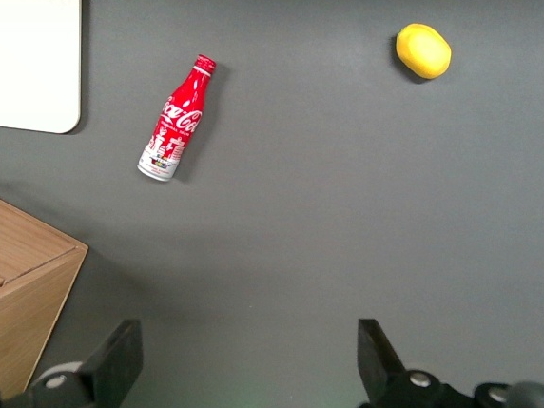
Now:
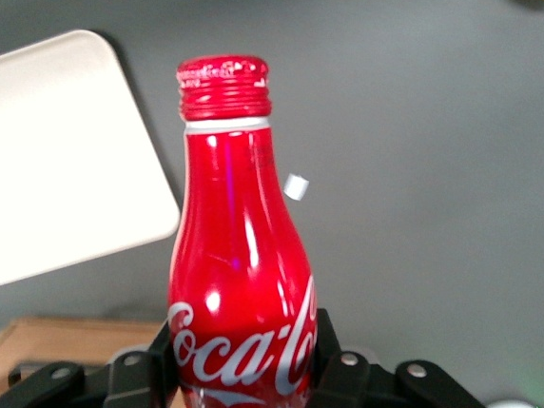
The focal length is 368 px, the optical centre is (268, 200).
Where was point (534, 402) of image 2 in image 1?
out of view
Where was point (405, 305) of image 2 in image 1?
[234, 287]
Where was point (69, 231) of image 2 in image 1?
out of view
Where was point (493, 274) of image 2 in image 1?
[317, 291]
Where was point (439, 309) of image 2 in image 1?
[263, 304]
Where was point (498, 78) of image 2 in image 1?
[364, 120]
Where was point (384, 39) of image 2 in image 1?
[284, 52]
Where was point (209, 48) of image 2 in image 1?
[152, 3]
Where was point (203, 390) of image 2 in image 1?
moved
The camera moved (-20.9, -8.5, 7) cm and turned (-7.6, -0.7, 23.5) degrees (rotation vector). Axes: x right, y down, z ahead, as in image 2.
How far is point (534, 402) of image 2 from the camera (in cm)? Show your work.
Same point in image 1: out of view, so can't triangulate
Depth by eye ≈ 62.1 cm
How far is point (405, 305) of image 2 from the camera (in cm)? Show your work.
Same point in image 1: (234, 287)
Lens distortion: small
Corrected for the turn = (234, 287) rotated by (7.6, 0.7, -23.5) degrees = (266, 243)
Disparity in x = 266 - 405 = -139 px
Pixels from centre = 266 - 268 = -2 px
Depth = (focal length * move right - pixels from centre * move ahead) / disparity = (368 * (-20.9) - (-2) * 7) / (-139) = (-7691.2 - (-14)) / (-139) = -7677.2 / (-139) = 55.2 cm
